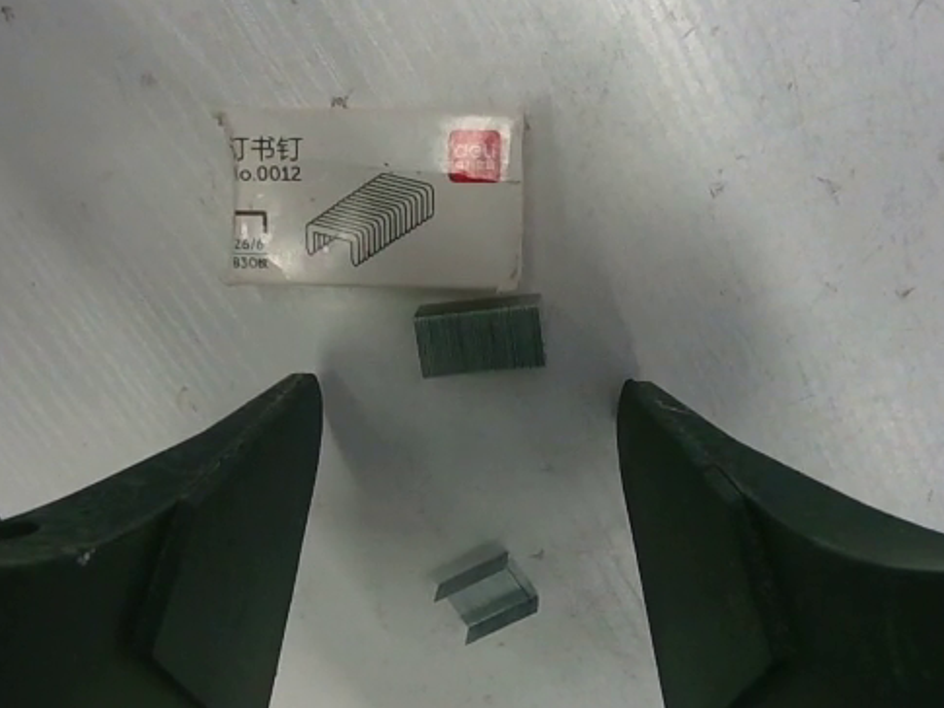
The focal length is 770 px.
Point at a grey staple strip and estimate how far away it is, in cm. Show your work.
Position in the image: (493, 333)
Edge pixels: (416, 341), (540, 330)
Apparent size = √((540 - 416)² + (341 - 330)²) = 124 px
True size ≈ 2.4 cm
Distance = focal length × true size / apparent size = 770 × 2.4 / 124 = 14.9 cm
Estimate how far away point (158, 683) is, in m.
0.075
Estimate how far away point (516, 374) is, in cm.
15.2
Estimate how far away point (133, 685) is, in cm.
6.9
